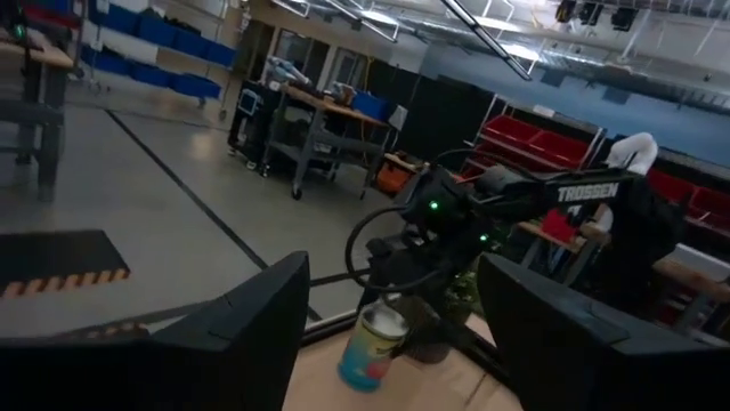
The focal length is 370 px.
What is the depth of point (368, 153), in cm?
450.9
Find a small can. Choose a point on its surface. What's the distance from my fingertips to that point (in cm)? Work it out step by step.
Where the fingertips would meet: at (401, 273), depth: about 11.0 cm
Small can: at (381, 329), depth: about 47.8 cm
Ahead = object depth - fingertip depth = 47.8 - 11.0 = 36.8 cm
Right of the fingertips: about 0.8 cm
Down from the fingertips: about 13.7 cm
Straight-line distance = sqrt(ahead^2 + right^2 + down^2) = sqrt(36.8^2 + 0.8^2 + 13.7^2) = 39.3 cm
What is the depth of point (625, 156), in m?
2.408
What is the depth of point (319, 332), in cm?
62.6
